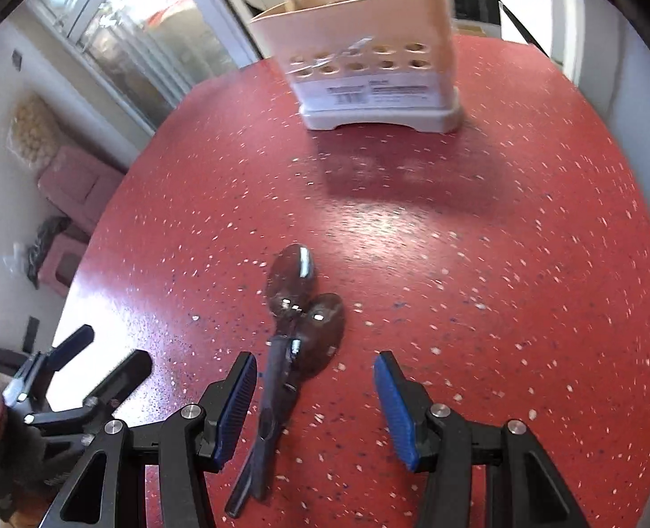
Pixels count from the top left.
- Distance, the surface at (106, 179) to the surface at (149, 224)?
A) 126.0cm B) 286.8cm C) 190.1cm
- A) 126.0cm
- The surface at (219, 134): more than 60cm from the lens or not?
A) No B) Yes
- A) No
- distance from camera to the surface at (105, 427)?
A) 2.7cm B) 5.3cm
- B) 5.3cm
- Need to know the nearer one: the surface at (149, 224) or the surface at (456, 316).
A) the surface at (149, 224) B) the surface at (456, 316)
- B) the surface at (456, 316)
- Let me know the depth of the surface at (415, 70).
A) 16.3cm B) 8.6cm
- A) 16.3cm
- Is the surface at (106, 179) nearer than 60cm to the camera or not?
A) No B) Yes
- A) No
